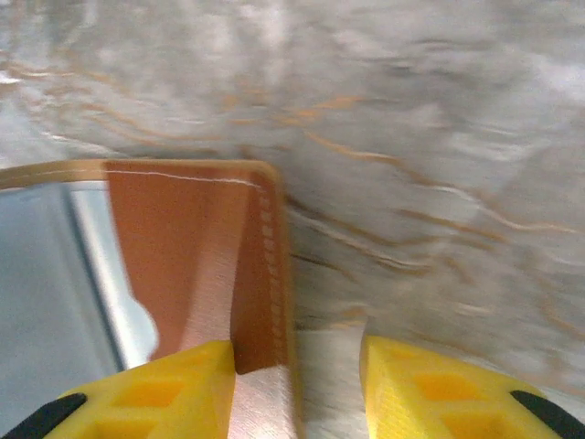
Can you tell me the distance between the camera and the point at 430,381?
7.1cm

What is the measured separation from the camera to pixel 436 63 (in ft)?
0.221

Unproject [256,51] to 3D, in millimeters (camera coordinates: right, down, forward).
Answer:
(-8, -37, 77)

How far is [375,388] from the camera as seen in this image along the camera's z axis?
79mm

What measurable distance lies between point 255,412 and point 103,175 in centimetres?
8.5

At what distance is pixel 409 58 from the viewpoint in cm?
6.9

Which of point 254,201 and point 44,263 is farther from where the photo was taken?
point 44,263

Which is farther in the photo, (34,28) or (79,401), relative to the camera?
(34,28)

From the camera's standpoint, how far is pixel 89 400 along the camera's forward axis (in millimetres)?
63

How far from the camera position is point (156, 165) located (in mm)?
92

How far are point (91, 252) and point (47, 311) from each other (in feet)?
0.115

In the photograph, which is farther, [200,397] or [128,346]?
[128,346]

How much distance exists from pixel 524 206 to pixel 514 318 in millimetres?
26

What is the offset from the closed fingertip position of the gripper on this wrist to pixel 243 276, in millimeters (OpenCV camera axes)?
(-14, -21, -1)

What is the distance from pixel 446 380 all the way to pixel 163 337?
84mm

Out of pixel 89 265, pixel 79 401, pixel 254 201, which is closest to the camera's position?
pixel 79 401

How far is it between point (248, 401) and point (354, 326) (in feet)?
0.145

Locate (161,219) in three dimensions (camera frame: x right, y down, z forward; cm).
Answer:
(-3.6, 0.0, 9.7)

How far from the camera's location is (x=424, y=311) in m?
0.085

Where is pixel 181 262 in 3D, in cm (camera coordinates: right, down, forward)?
(-3.1, 1.2, 9.9)

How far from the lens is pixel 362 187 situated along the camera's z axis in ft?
0.262

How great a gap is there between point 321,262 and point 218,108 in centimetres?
4.5

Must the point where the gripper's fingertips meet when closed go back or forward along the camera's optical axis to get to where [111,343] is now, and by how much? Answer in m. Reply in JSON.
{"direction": "forward", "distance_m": 0.034}

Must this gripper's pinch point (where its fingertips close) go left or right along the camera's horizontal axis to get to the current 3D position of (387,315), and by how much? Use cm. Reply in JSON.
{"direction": "right", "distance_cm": 2.2}

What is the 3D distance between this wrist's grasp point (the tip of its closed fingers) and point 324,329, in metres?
0.010

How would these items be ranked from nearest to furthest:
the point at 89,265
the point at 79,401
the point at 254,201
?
the point at 79,401
the point at 254,201
the point at 89,265

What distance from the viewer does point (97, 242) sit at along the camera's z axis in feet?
0.367
